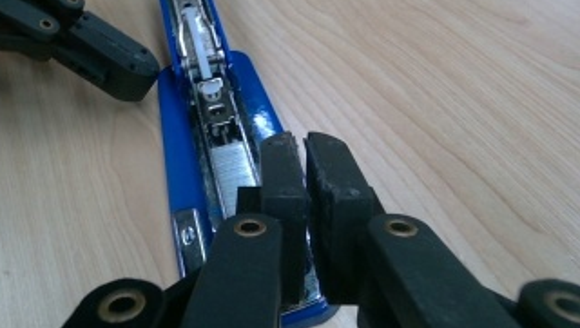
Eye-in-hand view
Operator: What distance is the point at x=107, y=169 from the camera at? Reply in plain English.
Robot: It's 0.177 metres away.
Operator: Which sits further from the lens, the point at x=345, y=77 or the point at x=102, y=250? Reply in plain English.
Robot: The point at x=345, y=77 is further.
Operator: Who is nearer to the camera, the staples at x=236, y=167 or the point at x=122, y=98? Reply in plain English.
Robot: The staples at x=236, y=167 is the nearer one.
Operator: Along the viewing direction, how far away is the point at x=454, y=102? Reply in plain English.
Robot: That's 0.197 metres.
